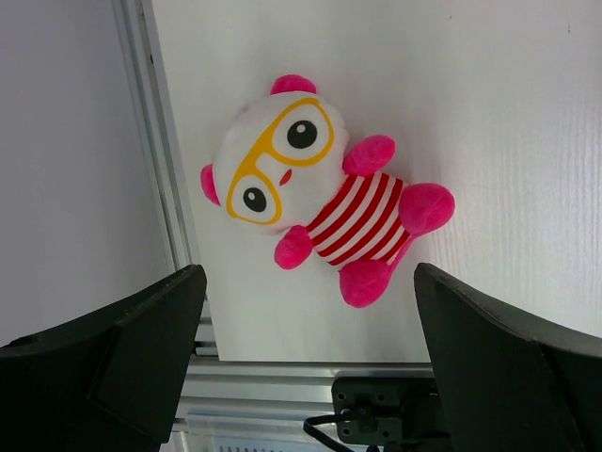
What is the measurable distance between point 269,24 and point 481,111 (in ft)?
0.654

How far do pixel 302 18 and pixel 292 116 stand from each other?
11.7 cm

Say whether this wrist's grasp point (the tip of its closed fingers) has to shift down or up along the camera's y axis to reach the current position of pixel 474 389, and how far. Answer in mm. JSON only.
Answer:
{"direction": "down", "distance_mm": 23}

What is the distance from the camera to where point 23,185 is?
0.304 m

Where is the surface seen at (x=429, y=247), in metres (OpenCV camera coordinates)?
(0.111, 0.018, 0.330)

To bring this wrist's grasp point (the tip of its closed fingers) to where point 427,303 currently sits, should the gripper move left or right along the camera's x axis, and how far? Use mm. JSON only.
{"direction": "right", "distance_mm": 43}

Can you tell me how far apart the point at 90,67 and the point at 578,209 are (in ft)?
1.541

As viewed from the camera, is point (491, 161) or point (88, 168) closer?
point (491, 161)

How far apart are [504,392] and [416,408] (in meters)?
0.289

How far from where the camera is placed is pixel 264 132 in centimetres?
26.7

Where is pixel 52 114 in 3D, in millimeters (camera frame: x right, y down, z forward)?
(-231, -102, 331)

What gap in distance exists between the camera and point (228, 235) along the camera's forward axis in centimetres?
38.1

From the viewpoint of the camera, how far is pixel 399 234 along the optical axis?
0.937 ft

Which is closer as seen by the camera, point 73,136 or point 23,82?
point 23,82

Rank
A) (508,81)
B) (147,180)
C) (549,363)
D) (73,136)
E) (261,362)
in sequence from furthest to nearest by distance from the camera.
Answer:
(147,180)
(261,362)
(73,136)
(508,81)
(549,363)

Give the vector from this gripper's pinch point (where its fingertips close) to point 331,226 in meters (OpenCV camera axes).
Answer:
(0.019, -0.019, 0.130)

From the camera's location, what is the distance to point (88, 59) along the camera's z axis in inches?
14.55

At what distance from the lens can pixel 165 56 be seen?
0.362 metres

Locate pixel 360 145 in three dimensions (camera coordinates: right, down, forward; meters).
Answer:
(0.041, -0.061, 0.275)

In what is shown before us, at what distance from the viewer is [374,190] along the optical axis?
0.280 m

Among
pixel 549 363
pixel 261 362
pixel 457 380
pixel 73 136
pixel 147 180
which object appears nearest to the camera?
pixel 549 363

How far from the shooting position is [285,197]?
0.888ft

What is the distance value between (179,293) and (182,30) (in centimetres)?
32.3

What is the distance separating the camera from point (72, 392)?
0.224 ft

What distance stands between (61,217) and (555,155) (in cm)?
42.9

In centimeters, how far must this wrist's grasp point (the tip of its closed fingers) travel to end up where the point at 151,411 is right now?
7.3

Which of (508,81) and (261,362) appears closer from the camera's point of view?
(508,81)
